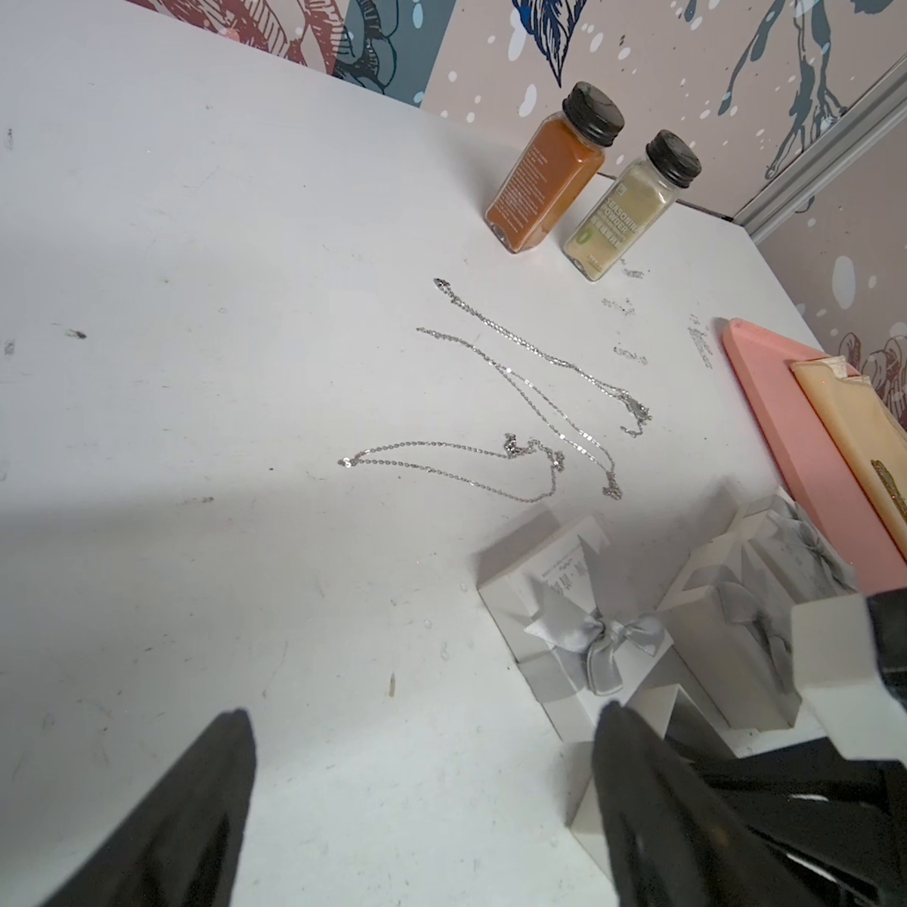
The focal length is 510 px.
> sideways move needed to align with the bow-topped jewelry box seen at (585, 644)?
Should be 7.4cm to the right.
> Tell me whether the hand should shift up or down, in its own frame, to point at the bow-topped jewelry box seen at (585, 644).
The gripper should go down.
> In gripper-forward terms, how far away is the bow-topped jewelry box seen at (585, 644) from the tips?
Roughly 10.5cm.
